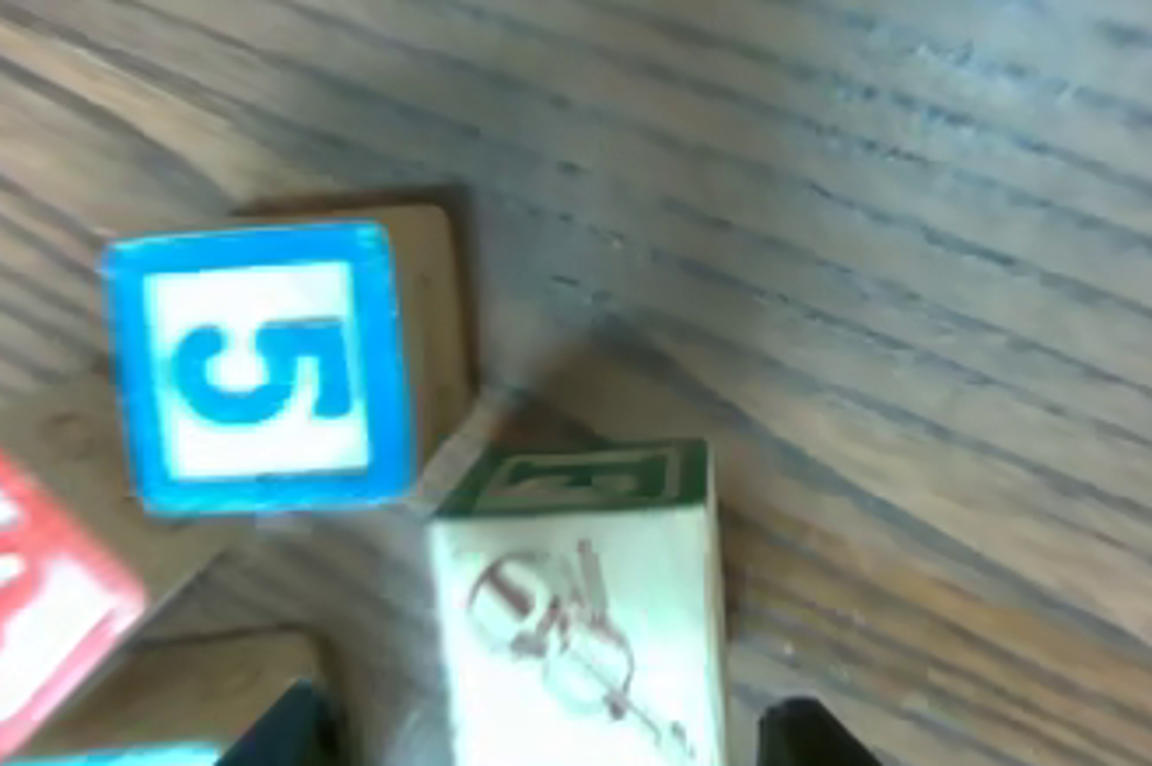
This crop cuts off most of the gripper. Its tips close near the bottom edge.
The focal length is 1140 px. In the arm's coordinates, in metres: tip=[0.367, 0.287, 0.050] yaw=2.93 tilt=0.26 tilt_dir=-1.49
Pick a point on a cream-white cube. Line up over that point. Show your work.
Cream-white cube: at (572, 533)
Spot straight below the gripper: (599, 627)
Gap right in the image ≈ -0.003 m
Gap up in the image ≈ 0.010 m
Image right, in the arm's axes = (cos(yaw), sin(yaw)) = (cos(2.93), sin(2.93)) = (-0.978, 0.210)
Image up, in the arm's axes = (-sin(yaw), cos(yaw)) = (-0.210, -0.978)
Move = gap right · image right + gap up · image up = -0.003 · (-0.978, 0.210) + 0.010 · (-0.210, -0.978) = (0.001, -0.010) m
Target = tip + move = (0.367, 0.287) + (0.001, -0.010) = (0.368, 0.277) m
Distance to move = √(0.001² + (-0.010)²) = 0.010 m
Lined up before moving (within 0.02 m)? 0.010 < 0.02, so yes
